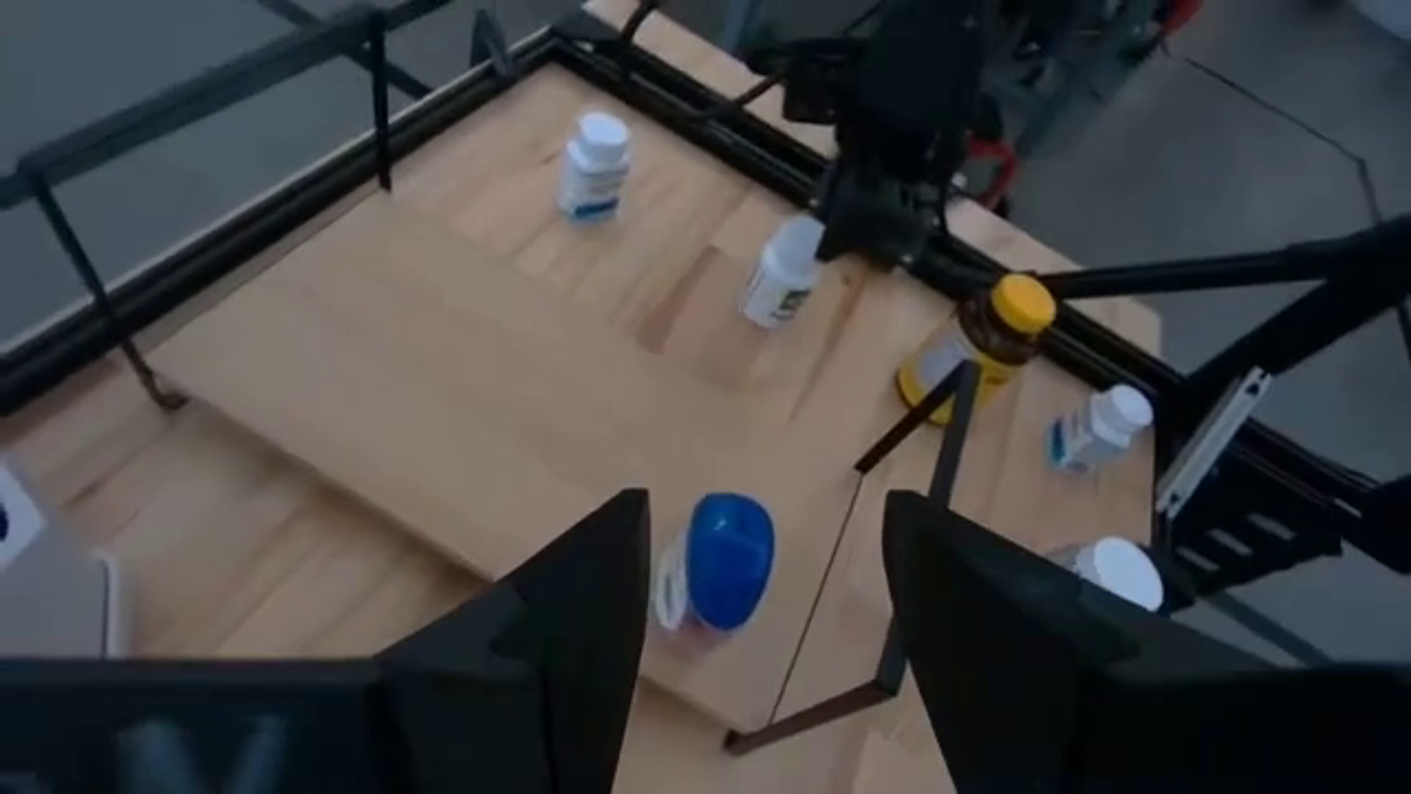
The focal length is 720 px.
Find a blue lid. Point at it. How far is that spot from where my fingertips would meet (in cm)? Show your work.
Where the fingertips would meet: pixel (776, 528), depth ≈ 11.0 cm
Blue lid: pixel (733, 528), depth ≈ 34.5 cm
Ahead = object depth − fingertip depth = 34.5 − 11.0 = 23.5 cm
Right of the fingertips ≈ 0.1 cm
Down from the fingertips ≈ 4.1 cm
Distance = √(ahead² + right² + down²) = √(23.5² + 0.1² + 4.1²) = 23.9 cm
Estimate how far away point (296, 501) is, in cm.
42.0
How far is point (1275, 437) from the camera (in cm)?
74.4
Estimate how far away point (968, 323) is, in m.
0.56
